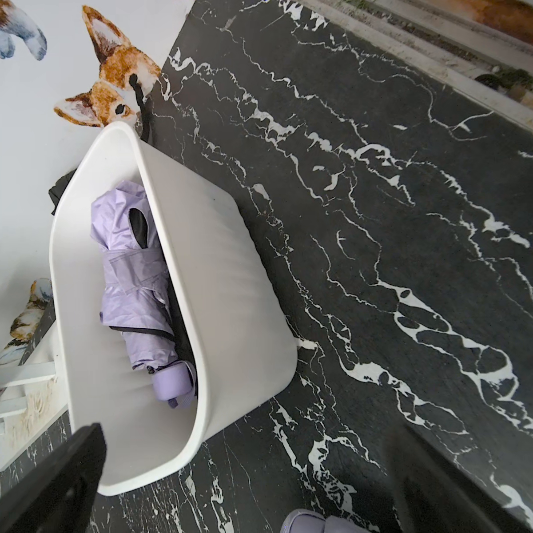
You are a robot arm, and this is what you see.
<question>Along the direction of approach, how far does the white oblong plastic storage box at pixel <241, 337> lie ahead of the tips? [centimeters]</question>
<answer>about 9.9 centimeters</answer>
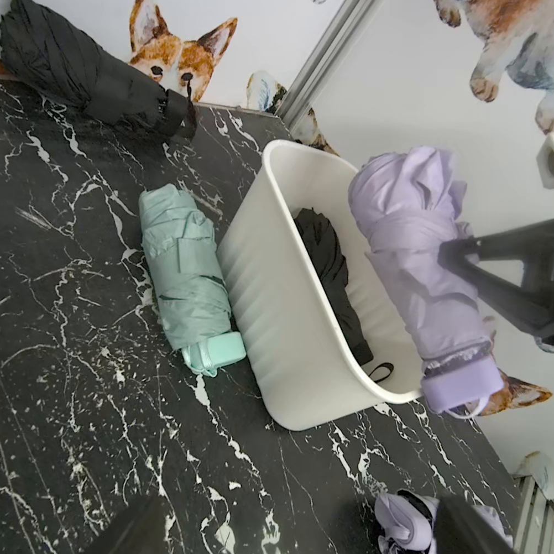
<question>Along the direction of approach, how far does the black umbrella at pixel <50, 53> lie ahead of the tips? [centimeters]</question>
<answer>about 31.9 centimeters</answer>
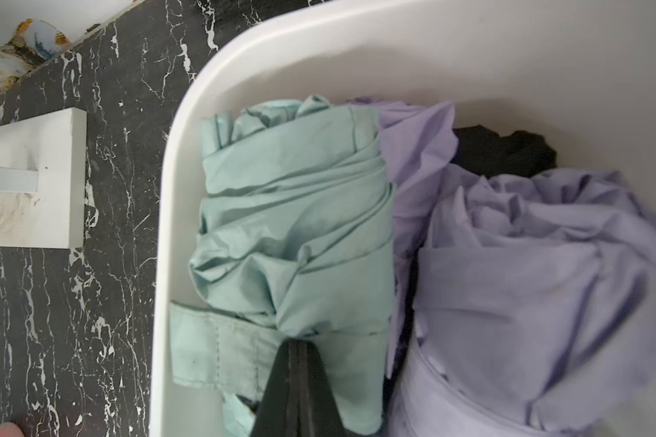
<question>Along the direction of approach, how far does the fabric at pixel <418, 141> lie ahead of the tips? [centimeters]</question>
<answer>about 4.2 centimeters</answer>
